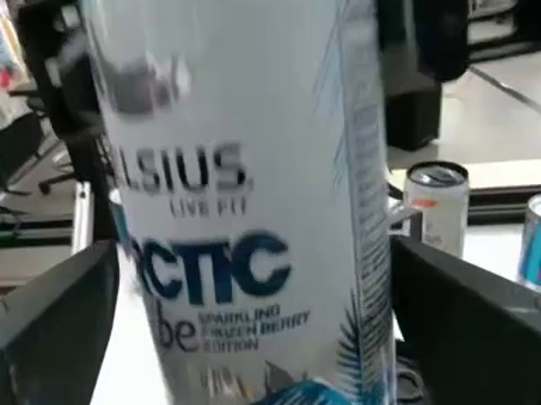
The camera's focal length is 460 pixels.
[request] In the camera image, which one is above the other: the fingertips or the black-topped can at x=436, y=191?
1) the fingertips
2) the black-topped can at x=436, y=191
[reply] 2) the black-topped can at x=436, y=191
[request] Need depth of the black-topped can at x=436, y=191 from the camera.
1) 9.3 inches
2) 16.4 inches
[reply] 2) 16.4 inches
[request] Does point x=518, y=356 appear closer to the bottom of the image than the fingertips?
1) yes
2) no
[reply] 1) yes
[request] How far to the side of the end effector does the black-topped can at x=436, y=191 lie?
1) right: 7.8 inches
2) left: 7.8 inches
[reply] 1) right: 7.8 inches
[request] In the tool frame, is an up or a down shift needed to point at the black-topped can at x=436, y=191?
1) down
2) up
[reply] 1) down
